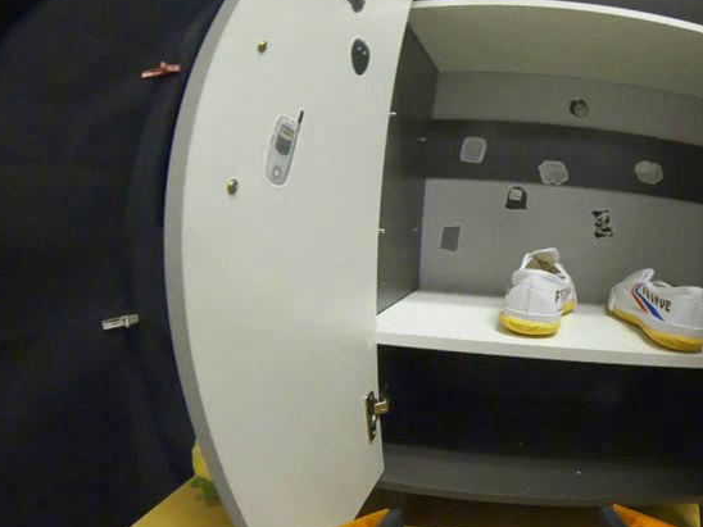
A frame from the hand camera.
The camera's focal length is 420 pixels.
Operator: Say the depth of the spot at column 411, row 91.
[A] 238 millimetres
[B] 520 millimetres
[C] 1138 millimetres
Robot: [B]
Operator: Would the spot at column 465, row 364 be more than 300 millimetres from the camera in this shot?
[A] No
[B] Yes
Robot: [B]
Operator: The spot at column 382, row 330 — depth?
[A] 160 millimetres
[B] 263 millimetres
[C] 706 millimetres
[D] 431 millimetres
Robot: [D]
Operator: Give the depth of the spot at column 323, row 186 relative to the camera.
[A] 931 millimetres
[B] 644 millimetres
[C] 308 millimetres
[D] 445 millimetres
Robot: [C]
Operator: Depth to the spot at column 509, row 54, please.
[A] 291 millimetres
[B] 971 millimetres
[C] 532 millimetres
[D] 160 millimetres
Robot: [C]
